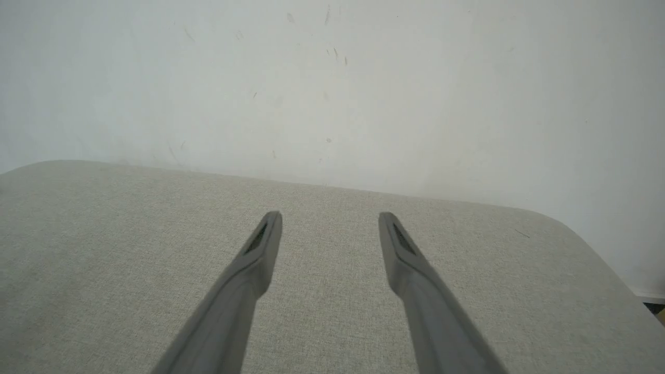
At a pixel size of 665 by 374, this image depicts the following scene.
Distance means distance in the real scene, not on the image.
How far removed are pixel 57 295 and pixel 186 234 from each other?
12.5 centimetres

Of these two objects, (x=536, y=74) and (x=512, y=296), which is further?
(x=536, y=74)

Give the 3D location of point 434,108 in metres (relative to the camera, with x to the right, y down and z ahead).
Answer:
(0.190, -0.145, 0.469)

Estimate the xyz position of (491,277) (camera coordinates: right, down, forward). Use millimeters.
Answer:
(181, 103, 286)

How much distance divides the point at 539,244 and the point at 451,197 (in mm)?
221

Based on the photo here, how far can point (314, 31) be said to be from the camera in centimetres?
43.3

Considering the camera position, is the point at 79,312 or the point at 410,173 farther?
the point at 410,173

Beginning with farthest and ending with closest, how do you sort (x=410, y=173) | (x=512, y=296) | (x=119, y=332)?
1. (x=410, y=173)
2. (x=512, y=296)
3. (x=119, y=332)

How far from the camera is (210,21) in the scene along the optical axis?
17.72 inches

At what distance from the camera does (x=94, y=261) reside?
269 millimetres

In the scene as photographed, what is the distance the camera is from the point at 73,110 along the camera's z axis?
608 mm

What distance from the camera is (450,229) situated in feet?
1.187

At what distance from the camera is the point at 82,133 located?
2.117 feet

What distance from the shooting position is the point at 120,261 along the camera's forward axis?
10.62 inches

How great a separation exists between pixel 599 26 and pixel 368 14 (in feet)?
1.159

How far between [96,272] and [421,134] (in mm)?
523

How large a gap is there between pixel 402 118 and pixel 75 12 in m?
0.687

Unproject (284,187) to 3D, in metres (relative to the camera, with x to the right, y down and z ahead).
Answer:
(-0.082, 0.002, 0.443)

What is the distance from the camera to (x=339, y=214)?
0.371 metres

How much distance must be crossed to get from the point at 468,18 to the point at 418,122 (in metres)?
0.177

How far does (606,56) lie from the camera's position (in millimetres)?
379

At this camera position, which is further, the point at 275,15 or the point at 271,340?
the point at 275,15

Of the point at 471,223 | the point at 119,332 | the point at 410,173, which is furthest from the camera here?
the point at 410,173
